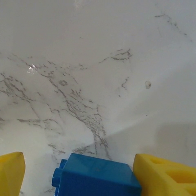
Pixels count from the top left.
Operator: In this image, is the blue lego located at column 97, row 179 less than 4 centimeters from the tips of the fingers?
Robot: yes
